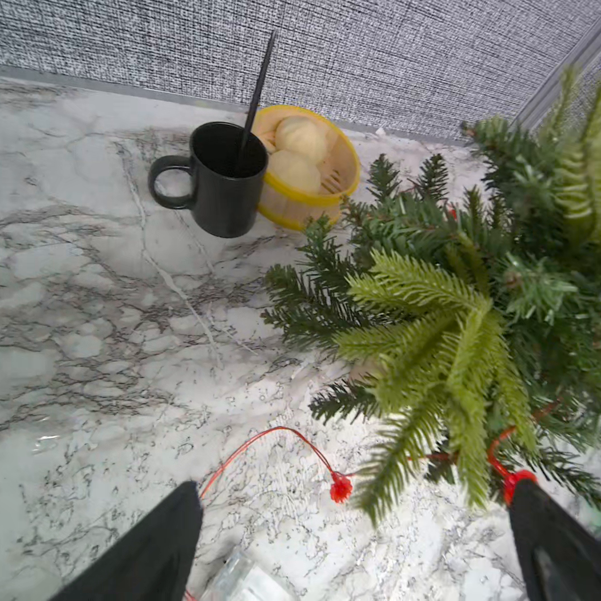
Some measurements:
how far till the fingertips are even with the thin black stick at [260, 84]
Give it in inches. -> 13.9
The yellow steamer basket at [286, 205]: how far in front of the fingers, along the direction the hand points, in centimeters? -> 37.8
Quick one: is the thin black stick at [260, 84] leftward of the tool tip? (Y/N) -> Y
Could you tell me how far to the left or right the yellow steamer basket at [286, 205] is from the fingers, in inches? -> left 3.1
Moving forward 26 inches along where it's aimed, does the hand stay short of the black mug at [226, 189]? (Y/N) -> N
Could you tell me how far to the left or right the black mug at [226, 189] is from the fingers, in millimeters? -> left 128
